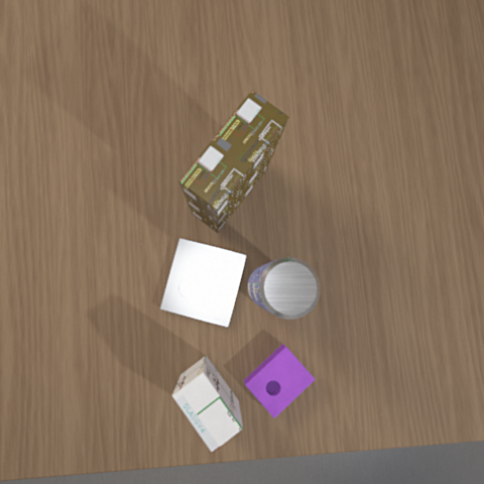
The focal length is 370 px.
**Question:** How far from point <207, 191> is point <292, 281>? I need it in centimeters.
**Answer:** 10.6 cm

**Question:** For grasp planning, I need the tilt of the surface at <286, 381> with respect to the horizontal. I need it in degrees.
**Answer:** 0°

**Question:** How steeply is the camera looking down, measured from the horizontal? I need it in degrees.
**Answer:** 83°

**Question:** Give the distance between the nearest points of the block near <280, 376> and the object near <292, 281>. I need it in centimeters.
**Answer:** 4.3 cm

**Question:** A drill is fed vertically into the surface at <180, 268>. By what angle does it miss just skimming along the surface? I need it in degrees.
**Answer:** 90°

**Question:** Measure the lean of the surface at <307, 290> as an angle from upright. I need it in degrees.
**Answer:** 90°

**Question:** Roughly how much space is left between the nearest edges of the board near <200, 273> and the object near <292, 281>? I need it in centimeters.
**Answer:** 1.0 cm

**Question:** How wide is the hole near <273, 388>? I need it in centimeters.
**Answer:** 1.7 cm

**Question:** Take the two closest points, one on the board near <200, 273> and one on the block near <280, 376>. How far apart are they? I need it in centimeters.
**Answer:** 5.9 cm

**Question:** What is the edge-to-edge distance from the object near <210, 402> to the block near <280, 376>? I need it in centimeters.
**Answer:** 1.9 cm

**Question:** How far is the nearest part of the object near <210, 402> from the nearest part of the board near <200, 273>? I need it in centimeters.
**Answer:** 3.9 cm

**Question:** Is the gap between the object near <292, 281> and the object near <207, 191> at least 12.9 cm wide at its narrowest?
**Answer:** No

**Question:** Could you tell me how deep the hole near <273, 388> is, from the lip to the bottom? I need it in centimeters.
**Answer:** 1.5 cm

